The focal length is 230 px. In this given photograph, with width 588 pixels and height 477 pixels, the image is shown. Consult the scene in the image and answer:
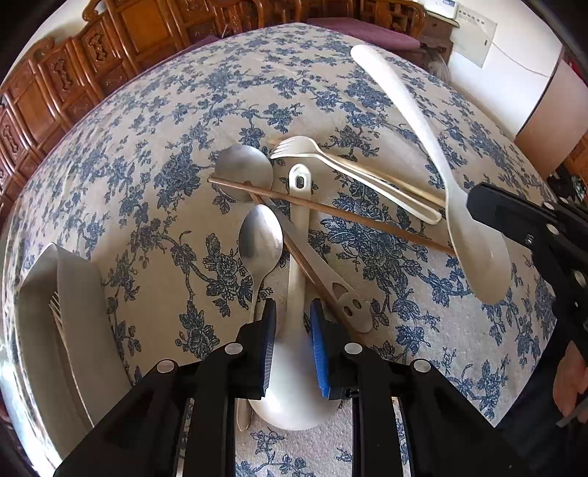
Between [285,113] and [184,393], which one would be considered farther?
[285,113]

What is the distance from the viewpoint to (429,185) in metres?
0.161

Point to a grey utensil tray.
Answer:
(85, 294)

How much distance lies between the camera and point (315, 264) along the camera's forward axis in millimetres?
138

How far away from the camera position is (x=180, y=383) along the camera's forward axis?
0.061 metres

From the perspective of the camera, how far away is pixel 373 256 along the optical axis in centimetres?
14.3

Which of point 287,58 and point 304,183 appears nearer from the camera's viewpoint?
point 304,183

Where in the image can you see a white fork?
[312, 148]

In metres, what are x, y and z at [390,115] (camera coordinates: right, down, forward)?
(0.105, -0.146, 0.197)

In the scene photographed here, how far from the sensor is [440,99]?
21.6 centimetres

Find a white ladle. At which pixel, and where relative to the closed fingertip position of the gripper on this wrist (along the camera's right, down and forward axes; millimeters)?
(296, 272), offset (2, -21, 10)

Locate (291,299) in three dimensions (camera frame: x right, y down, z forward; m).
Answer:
(-0.001, 0.030, 0.134)

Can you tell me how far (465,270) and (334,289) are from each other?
0.255 ft

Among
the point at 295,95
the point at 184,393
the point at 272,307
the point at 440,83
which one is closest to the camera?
the point at 184,393

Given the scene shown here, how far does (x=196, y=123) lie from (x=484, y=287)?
0.292 metres

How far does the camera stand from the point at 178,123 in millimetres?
213

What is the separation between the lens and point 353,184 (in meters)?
0.164

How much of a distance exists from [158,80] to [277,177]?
0.394m

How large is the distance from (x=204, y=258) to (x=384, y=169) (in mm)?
156

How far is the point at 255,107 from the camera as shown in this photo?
20.9 centimetres
